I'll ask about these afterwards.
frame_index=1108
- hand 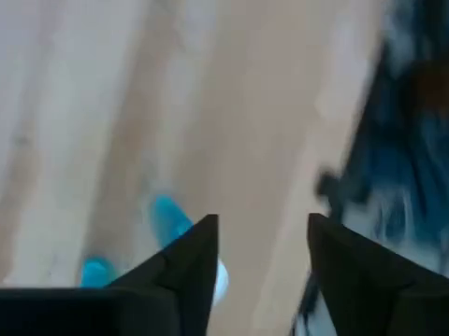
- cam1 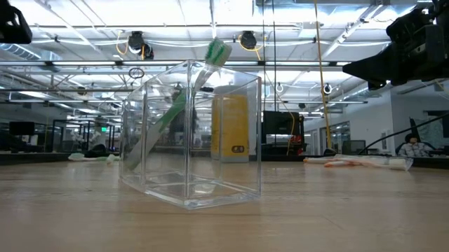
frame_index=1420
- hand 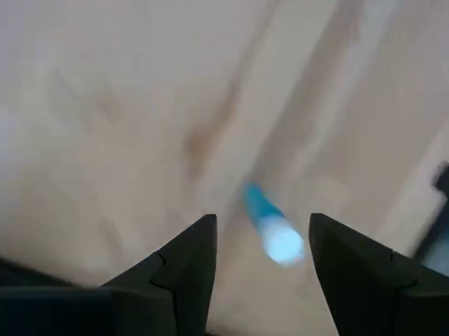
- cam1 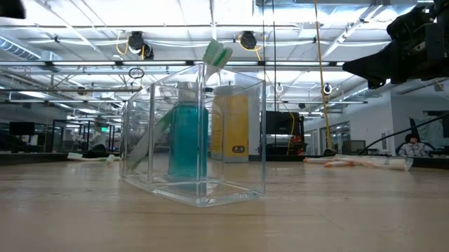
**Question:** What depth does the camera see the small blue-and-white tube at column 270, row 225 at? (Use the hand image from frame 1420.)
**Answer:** 187mm

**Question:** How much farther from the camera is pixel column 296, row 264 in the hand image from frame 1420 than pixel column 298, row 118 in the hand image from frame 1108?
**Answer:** 44mm

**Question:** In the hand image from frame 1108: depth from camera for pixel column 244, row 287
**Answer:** 250mm

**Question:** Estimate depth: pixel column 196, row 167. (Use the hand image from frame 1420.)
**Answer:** 259mm

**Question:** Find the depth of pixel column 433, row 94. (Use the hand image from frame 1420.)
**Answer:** 267mm

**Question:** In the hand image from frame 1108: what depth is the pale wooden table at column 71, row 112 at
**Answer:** 184mm

